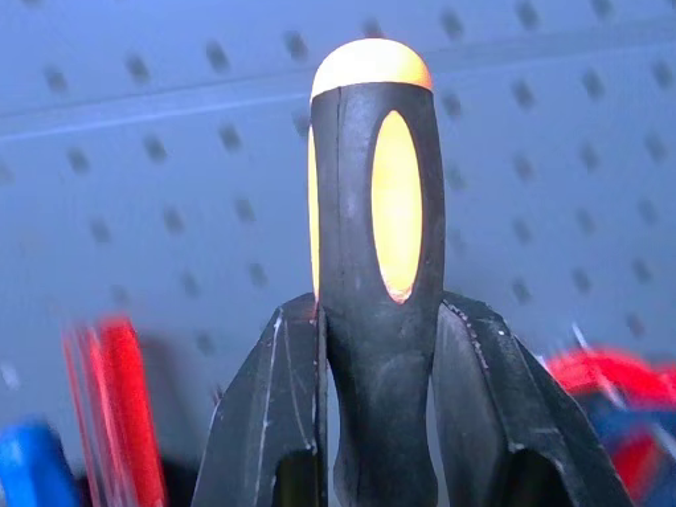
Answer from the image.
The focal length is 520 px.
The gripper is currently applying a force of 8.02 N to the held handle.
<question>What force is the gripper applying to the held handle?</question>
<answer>The gripper is applying a force of 8.02 N.</answer>
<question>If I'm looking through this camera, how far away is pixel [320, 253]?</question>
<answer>9.5cm.</answer>
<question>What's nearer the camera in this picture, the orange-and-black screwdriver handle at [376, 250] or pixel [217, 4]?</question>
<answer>The orange-and-black screwdriver handle at [376, 250].</answer>
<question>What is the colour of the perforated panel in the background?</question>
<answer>Bluish grey.</answer>
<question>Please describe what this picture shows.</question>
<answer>A black gripper holds an upright black and yellow-orange tool handle in front of a bluish-grey perforated panel, with blurred red and blue objects on either side.</answer>
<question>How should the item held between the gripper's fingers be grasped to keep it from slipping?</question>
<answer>Firmly, around its black grip.</answer>
